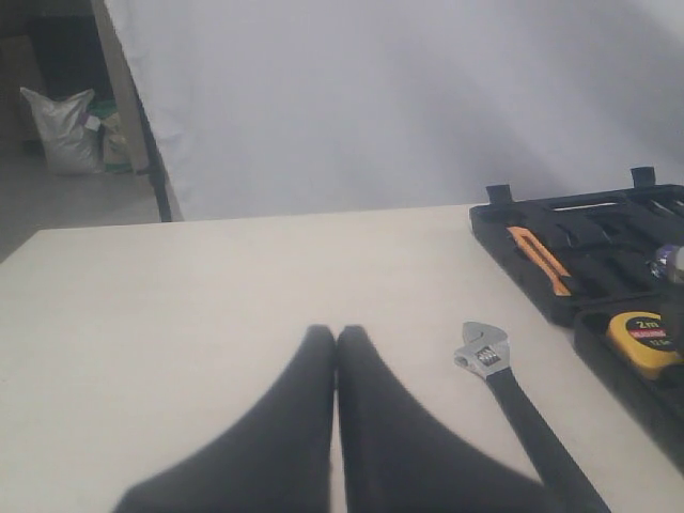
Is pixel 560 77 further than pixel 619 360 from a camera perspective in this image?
Yes

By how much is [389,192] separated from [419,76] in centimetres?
17.8

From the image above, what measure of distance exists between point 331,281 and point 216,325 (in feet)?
0.372

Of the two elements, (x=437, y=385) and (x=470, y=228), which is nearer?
(x=437, y=385)

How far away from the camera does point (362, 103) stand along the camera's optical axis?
25.41 inches

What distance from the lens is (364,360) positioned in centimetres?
10.2

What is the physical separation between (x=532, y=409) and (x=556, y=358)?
0.163ft

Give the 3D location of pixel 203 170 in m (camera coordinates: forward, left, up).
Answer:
(0.771, 0.200, 0.091)

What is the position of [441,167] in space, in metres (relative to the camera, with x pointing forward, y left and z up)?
(0.690, -0.134, 0.086)

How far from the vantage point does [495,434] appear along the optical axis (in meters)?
0.353

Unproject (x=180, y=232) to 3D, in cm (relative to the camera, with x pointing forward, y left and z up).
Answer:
(62.0, 18.8, 0.0)

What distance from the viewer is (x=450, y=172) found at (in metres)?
0.695

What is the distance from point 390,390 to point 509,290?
1.297 ft

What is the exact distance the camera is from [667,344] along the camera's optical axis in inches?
12.97

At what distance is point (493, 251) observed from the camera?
49.9cm

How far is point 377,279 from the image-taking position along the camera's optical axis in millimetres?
498

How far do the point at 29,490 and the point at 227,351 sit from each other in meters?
0.179

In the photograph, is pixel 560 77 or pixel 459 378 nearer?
pixel 459 378

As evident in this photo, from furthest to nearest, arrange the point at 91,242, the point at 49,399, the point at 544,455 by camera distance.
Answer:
the point at 91,242, the point at 49,399, the point at 544,455

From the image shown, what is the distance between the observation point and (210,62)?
2.089 feet

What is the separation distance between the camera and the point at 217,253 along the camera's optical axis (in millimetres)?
569

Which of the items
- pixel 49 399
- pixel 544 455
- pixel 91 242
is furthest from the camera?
pixel 91 242

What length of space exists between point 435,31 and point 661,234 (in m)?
0.303
